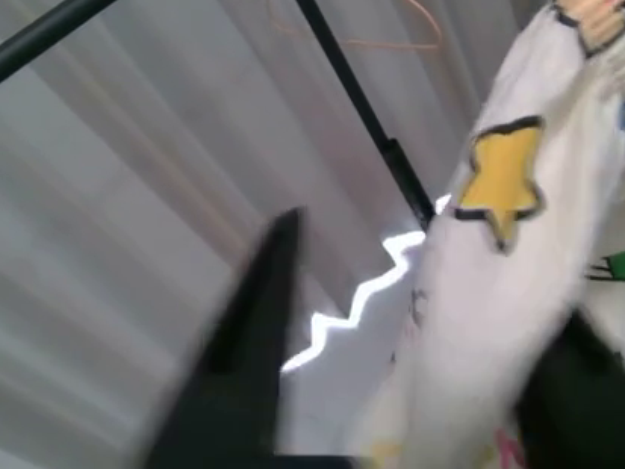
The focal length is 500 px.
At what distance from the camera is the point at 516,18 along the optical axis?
4.688ft

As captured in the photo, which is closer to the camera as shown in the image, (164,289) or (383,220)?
(164,289)

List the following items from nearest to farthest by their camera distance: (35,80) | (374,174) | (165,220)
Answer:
(35,80) < (165,220) < (374,174)

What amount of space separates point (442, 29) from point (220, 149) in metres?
0.685

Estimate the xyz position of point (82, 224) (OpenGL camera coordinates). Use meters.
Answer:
(-0.440, 0.018, -0.971)

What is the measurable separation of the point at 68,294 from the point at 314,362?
68.3cm

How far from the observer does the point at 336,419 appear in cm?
127.7

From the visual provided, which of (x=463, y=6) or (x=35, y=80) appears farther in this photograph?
(x=463, y=6)

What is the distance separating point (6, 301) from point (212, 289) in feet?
1.344

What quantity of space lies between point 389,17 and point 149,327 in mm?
923

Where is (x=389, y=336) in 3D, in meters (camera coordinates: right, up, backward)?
(0.216, -0.286, -1.366)

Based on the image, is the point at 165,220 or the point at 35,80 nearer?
the point at 35,80

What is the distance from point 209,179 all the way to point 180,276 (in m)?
0.230

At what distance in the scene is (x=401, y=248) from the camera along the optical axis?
1.505 metres

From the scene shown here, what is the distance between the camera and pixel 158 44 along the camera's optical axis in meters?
0.931

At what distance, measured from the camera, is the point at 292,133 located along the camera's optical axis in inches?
45.54

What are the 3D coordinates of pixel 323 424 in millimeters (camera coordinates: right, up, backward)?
(28, -498, -1287)

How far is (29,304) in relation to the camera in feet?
3.195

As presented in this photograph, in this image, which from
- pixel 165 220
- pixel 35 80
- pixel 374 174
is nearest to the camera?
pixel 35 80

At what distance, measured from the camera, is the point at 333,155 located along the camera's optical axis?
124.3 centimetres

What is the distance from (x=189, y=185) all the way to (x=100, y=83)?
0.854 feet

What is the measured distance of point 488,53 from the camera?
1412 mm

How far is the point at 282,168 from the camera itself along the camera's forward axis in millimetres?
1175
